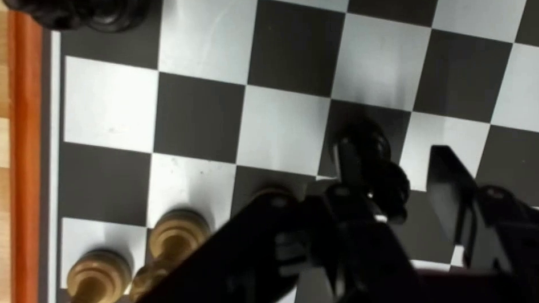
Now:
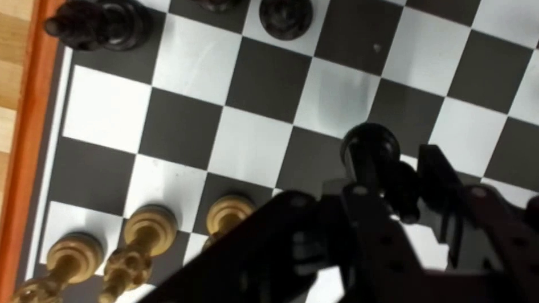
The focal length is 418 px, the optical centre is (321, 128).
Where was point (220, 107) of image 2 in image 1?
[242, 87]
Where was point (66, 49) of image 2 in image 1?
[53, 37]
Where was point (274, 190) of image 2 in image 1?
[316, 178]
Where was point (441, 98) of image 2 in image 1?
[509, 45]
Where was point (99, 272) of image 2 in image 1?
[128, 293]
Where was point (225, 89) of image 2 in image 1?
[246, 65]
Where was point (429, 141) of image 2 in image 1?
[497, 100]
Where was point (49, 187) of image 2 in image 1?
[58, 201]
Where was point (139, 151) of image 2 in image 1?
[155, 150]
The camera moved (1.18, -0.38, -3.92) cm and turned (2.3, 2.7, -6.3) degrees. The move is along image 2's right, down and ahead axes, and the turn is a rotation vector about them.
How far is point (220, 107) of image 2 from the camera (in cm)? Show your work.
In image 1: (242, 87)
Lens distortion: small
With the camera's turn undone = (242, 87) rotated by (-2.3, -2.7, 6.3) degrees = (226, 94)
Disparity in y = 94 − 107 = -13 px
Pixels from centre = 94 − 128 = -34 px
Depth = (focal length × move down − pixels from centre × move ahead) / disparity = (418 × (-0.38) − (-34) × (-3.92)) / (-13) = (-158.84 − 133.28) / (-13) = -292.12 / (-13) = 22.5 cm
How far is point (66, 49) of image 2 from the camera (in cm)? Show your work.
In image 1: (53, 37)
Lens distortion: small
With the camera's turn undone = (53, 37) rotated by (-2.3, -2.7, 6.3) degrees = (38, 21)
Disparity in x = 38 − 66 = -28 px
Pixels from centre = 38 − 321 = -283 px
Depth = (focal length × move right − pixels from centre × move ahead) / disparity = (418 × 1.18 − (-283) × (-3.92)) / (-28) = (493.24 − 1109.36) / (-28) = -616.12 / (-28) = 22.0 cm
